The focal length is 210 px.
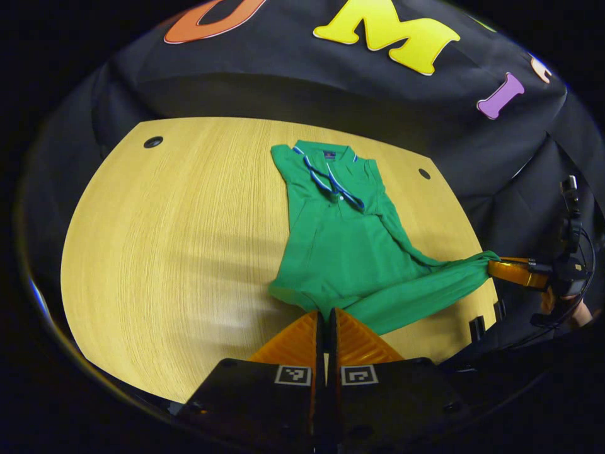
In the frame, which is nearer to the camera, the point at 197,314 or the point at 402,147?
the point at 197,314

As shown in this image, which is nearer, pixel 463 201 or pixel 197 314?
pixel 197 314

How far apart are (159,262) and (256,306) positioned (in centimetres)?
17.0

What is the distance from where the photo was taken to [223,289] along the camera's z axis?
0.841 feet

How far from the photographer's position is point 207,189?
0.34 metres

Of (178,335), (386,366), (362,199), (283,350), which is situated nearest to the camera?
(386,366)

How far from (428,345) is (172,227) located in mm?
512

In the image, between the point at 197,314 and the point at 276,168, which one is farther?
the point at 276,168

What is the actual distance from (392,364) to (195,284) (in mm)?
271

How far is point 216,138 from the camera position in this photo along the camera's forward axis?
414 millimetres

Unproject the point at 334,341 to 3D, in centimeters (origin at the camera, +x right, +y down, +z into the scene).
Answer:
(1.6, 7.4, 9.6)

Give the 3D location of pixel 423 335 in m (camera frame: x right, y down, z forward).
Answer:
(0.214, 0.228, 0.270)

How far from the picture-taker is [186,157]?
36.6 cm

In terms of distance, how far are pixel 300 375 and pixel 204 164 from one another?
0.42m

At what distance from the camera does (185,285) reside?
9.61 inches

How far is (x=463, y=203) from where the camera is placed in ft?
2.04

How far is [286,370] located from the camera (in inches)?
2.52

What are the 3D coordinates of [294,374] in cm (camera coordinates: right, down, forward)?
(-0.6, 6.8, 6.1)

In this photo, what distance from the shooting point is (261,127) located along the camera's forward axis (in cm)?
46.3

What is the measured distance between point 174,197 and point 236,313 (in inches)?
9.87

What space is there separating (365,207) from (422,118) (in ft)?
1.27

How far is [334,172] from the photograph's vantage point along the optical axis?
16.43 inches

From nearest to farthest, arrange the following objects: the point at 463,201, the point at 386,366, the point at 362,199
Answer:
the point at 386,366 → the point at 362,199 → the point at 463,201
